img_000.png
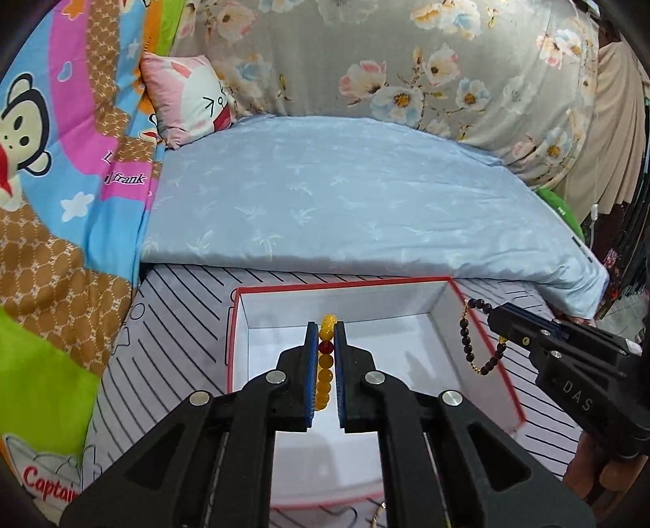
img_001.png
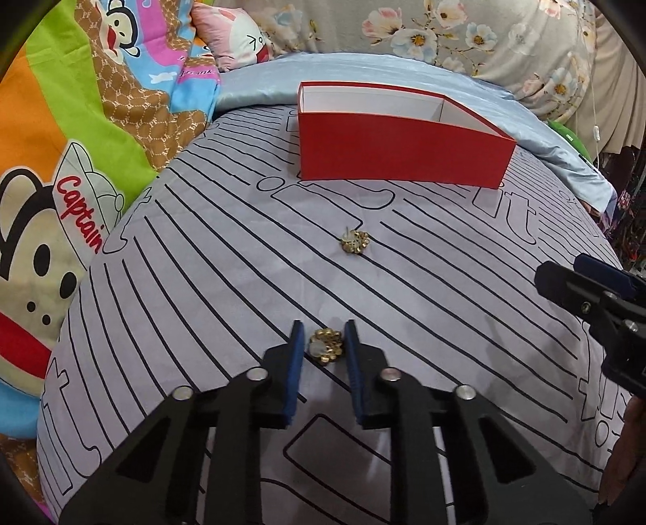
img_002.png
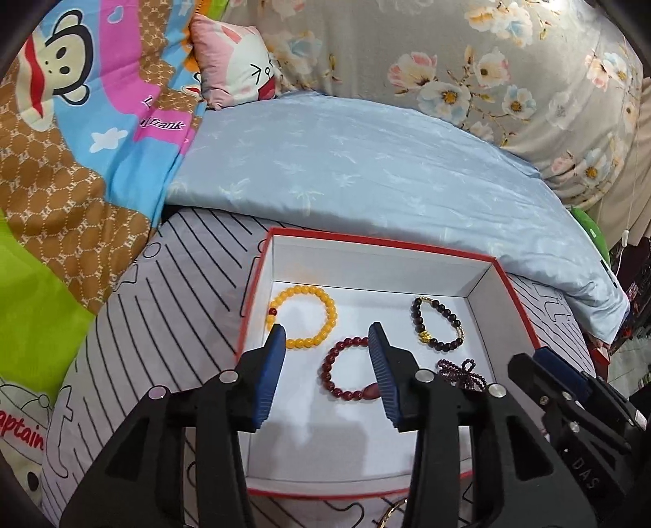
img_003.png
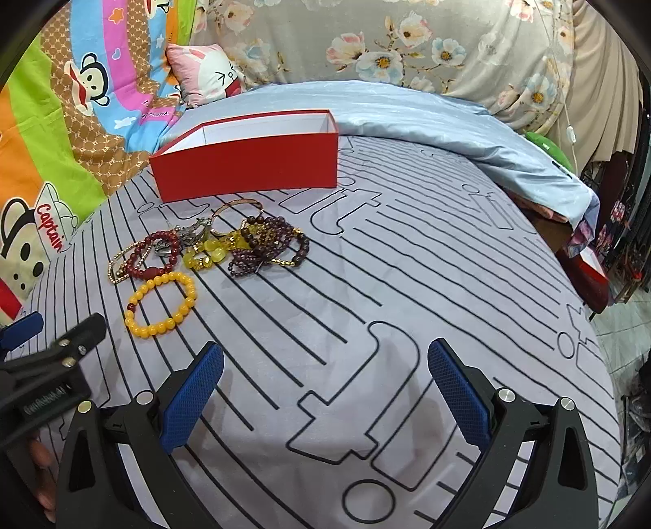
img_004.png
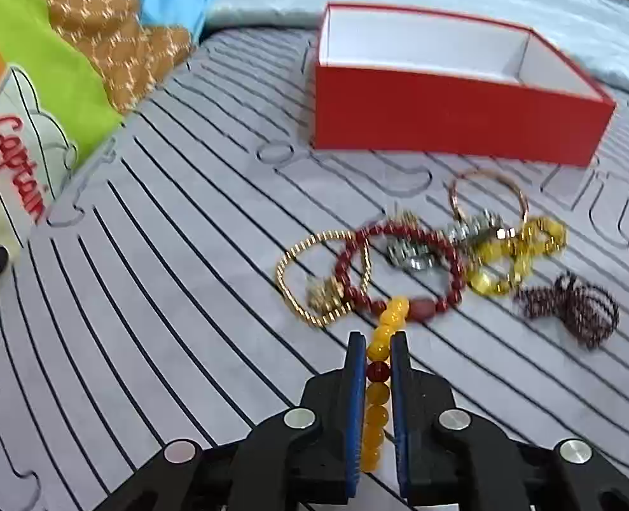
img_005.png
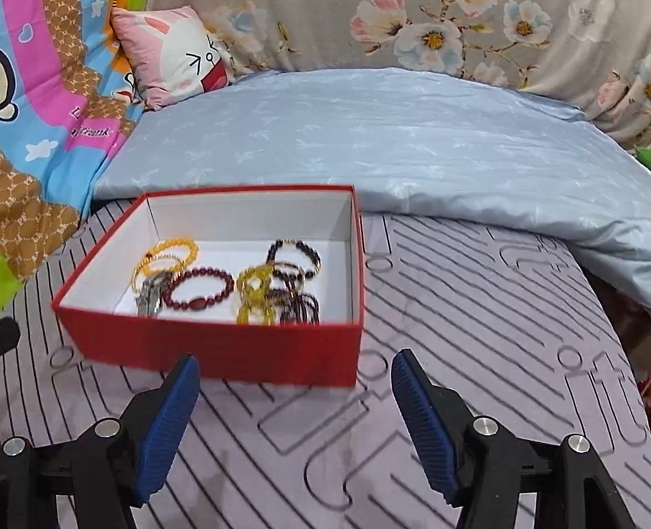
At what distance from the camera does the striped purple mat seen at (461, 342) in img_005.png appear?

262 mm

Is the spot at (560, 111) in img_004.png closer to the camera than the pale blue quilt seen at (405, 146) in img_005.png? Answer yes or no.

Yes

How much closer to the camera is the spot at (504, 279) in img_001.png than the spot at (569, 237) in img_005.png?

225 mm

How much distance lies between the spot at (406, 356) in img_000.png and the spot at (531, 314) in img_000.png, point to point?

150 mm

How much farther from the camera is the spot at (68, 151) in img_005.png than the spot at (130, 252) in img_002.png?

240 mm

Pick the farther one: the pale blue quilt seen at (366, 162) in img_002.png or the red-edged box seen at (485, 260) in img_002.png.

The pale blue quilt

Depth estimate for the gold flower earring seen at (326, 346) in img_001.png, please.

121 mm

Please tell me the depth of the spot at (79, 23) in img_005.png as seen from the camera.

500 mm

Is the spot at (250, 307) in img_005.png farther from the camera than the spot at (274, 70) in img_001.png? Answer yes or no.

No

